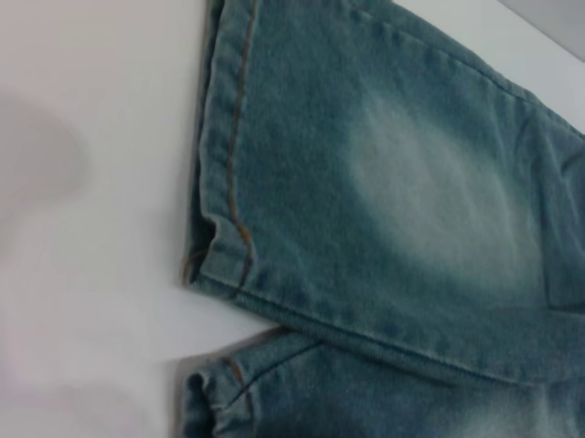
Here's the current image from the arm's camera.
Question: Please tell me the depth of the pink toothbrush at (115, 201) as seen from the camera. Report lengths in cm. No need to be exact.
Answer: not found

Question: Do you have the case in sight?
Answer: no

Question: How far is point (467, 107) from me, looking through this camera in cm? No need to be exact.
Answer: 35

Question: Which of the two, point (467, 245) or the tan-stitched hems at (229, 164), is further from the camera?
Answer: point (467, 245)

